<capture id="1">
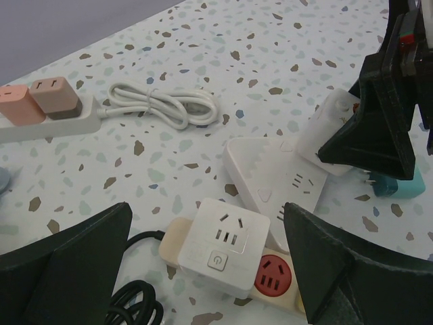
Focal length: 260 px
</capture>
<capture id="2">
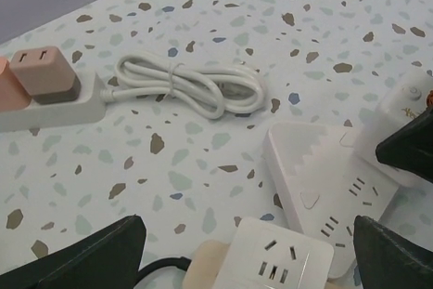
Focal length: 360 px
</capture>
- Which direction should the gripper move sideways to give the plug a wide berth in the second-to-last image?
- right
